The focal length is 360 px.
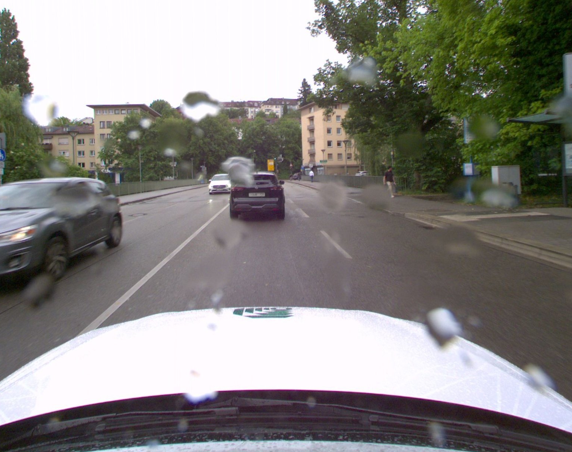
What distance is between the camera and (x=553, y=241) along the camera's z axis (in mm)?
7010

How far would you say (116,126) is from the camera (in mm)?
65992

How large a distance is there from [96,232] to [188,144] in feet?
240

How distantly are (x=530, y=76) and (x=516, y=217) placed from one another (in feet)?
22.7

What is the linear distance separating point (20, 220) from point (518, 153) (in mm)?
15650

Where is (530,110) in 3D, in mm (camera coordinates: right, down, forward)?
(8272, -3916, 12504)

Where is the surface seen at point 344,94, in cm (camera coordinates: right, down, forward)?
(375, -846, 2279)

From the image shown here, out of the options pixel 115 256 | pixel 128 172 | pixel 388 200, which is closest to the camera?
pixel 115 256

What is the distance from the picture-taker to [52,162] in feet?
64.7

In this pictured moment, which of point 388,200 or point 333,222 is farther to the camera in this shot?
point 388,200

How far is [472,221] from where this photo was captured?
9651mm

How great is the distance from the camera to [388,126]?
2190 centimetres

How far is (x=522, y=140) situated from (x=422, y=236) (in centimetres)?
772

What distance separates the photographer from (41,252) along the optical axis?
17.2 feet

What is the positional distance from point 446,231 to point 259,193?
17.1 feet

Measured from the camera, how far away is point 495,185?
502 inches

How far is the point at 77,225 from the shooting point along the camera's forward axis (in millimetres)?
6214

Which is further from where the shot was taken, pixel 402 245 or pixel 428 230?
pixel 428 230

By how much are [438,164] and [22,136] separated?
2462 cm

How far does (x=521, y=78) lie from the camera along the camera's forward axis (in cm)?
1436

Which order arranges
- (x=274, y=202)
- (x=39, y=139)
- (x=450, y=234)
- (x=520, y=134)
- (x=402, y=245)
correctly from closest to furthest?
(x=402, y=245)
(x=450, y=234)
(x=274, y=202)
(x=520, y=134)
(x=39, y=139)

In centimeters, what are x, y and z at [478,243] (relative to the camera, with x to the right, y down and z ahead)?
(390, 30, 784)

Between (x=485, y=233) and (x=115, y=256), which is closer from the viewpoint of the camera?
(x=115, y=256)
